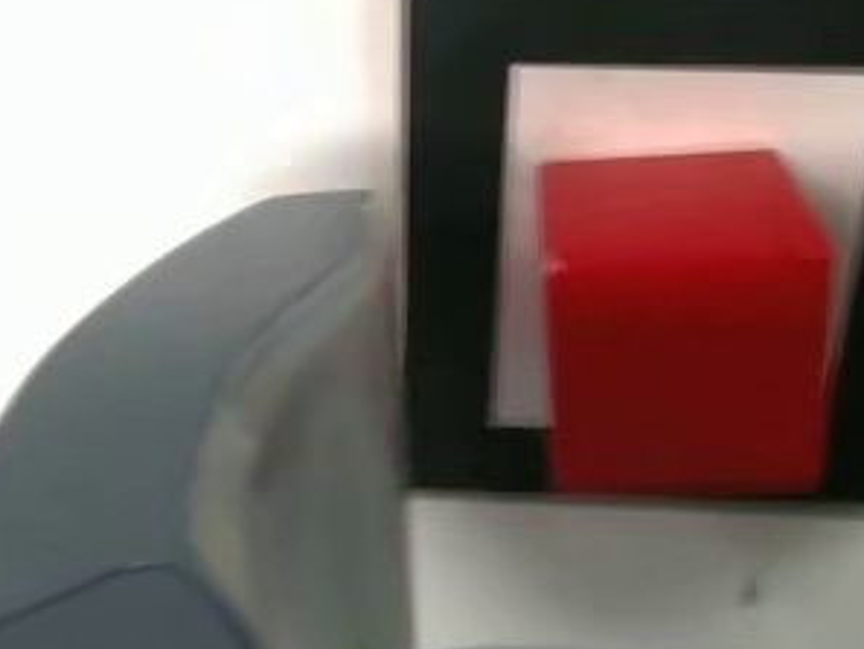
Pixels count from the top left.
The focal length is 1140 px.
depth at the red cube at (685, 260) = 0.16 meters
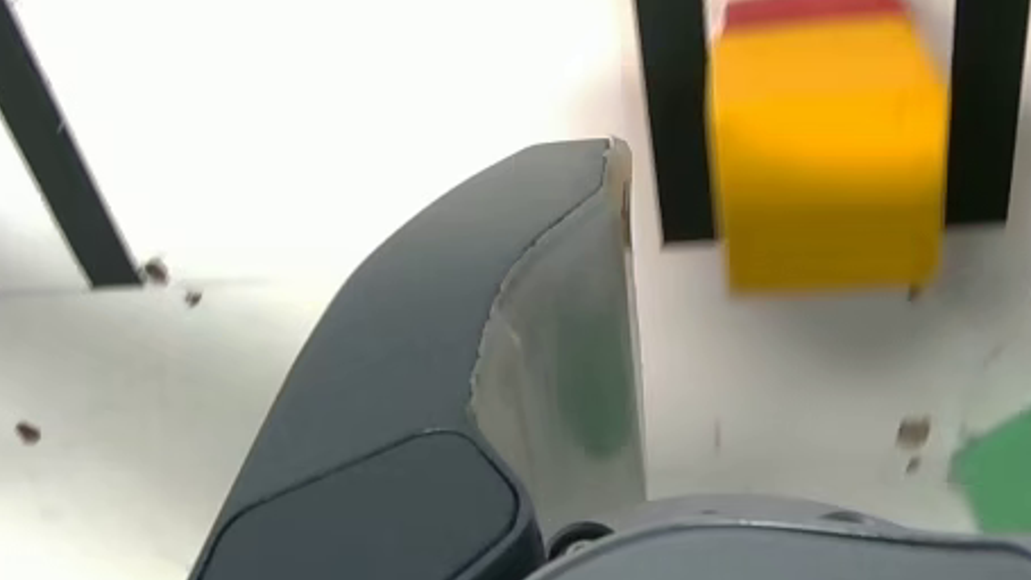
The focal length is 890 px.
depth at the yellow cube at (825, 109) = 0.16 meters
